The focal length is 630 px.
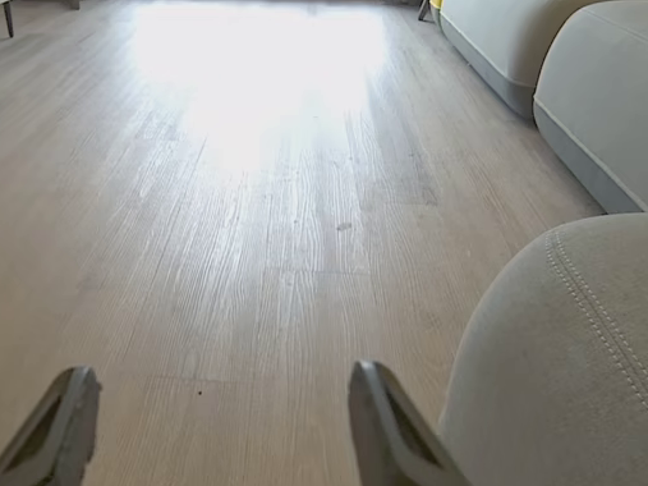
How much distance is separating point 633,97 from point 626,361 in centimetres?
95.6

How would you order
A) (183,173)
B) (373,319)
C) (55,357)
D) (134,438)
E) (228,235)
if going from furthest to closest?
(183,173) → (228,235) → (373,319) → (55,357) → (134,438)

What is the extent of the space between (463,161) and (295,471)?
1.027 metres

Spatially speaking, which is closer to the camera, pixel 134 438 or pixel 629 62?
pixel 134 438

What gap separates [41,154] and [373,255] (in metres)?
0.837

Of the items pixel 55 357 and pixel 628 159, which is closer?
pixel 55 357

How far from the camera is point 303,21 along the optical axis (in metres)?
2.937

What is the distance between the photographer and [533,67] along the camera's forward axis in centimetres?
173.6

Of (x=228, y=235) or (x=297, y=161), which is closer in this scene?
(x=228, y=235)

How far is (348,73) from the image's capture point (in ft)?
7.238

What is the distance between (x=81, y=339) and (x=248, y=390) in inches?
10.28

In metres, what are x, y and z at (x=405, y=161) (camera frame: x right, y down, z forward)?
(0.184, -0.185, 1.540)

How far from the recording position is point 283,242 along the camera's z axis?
116.0cm

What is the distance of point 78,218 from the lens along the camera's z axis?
46.40 inches

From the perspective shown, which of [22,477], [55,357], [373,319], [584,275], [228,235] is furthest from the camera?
[228,235]

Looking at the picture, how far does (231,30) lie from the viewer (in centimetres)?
273.5

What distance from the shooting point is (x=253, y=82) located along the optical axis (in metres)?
2.045

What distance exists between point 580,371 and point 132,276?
77.0 cm

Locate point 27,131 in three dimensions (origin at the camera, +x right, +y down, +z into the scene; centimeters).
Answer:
(-76.6, -29.2, 155.8)

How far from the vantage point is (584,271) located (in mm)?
460

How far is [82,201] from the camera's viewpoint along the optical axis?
1240mm

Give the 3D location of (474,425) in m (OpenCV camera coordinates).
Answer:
(0.117, 0.145, 0.517)

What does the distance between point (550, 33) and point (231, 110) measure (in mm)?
828
